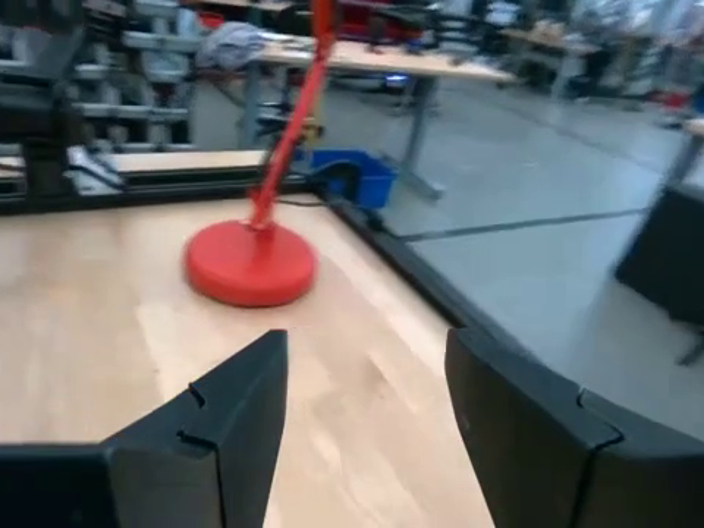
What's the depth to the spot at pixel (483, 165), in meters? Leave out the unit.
3.66

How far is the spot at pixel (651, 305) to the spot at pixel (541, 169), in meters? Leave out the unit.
1.75

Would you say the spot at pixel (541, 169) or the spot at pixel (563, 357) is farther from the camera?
spot at pixel (541, 169)

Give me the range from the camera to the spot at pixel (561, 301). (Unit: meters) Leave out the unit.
2.21

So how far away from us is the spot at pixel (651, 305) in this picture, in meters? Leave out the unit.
2.32

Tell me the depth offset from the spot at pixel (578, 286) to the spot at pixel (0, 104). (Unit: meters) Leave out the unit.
-1.86

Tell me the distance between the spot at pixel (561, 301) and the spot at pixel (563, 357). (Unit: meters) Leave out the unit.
0.42

